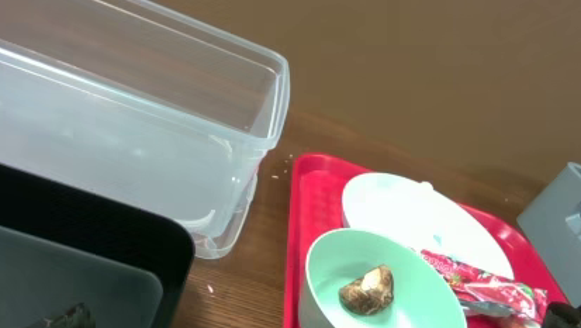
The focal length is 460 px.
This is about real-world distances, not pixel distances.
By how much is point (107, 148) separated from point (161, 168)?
35mm

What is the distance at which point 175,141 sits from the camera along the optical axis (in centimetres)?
29.2

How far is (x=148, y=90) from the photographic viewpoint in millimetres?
466

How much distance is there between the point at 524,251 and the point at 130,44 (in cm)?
47.3

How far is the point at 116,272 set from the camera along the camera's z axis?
0.297 metres

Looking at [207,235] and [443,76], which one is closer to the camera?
[207,235]

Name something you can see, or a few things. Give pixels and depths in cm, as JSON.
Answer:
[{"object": "black tray", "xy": [11, 276], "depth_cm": 26.9}, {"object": "scrap bowl", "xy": [384, 304], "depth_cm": 33.1}]

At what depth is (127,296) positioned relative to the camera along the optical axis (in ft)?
0.940

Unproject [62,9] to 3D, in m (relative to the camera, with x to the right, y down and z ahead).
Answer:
(-0.205, -0.140, 0.424)

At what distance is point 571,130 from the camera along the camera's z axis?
615 millimetres

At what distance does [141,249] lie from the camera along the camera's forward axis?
0.301 m

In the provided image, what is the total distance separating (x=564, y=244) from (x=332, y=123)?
0.321 m

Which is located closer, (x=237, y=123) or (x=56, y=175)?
(x=56, y=175)

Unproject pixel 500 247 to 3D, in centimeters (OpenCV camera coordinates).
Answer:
(22.1, 8.8, 46.7)

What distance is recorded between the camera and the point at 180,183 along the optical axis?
32.3cm

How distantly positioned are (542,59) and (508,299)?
0.347 m

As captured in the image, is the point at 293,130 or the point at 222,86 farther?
the point at 293,130

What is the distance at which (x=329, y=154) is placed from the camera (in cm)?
54.5
